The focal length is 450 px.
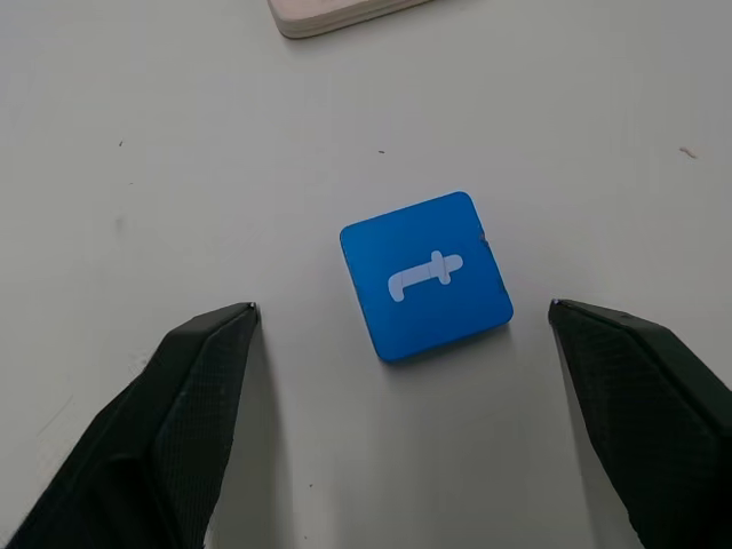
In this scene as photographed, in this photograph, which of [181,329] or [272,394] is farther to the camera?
[272,394]

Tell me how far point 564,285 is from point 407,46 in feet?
0.262

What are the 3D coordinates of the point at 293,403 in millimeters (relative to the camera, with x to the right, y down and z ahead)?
(-15, 30, 105)

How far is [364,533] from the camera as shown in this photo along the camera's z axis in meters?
0.099

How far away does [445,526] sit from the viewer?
0.099 meters

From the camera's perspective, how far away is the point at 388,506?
0.100 m

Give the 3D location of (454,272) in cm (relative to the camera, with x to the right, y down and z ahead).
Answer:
(2.1, 0.0, 10.0)

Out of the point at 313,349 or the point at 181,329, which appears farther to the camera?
the point at 313,349

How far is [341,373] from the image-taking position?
10.6 centimetres

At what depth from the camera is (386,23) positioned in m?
0.130

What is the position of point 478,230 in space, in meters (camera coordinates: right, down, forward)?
(0.027, -0.010, 0.102)

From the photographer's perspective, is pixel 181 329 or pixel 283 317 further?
pixel 283 317

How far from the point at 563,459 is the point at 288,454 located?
0.062 meters

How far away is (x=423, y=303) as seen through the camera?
0.099 metres

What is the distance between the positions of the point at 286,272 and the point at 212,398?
44 millimetres

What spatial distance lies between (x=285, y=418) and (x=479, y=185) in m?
0.075

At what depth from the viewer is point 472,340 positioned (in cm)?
10.6

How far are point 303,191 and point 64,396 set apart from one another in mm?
78

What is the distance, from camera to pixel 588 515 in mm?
99

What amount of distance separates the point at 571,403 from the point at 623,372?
33 millimetres

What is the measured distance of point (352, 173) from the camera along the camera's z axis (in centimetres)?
11.9
